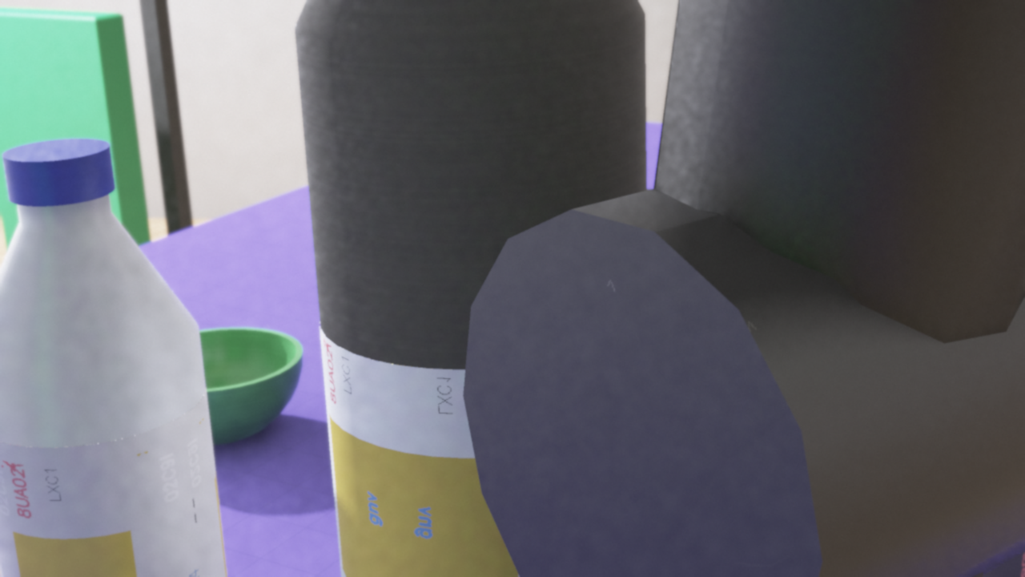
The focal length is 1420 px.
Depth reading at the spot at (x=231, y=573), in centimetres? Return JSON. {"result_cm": 56.4}
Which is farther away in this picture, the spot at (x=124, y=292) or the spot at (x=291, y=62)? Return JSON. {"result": "spot at (x=291, y=62)"}
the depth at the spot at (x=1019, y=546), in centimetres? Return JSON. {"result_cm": 28.6}
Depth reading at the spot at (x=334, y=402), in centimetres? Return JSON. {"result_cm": 36.9}
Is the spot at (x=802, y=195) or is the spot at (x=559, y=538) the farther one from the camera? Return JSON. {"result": "spot at (x=559, y=538)"}
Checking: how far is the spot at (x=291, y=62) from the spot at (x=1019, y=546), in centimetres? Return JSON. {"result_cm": 327.5}
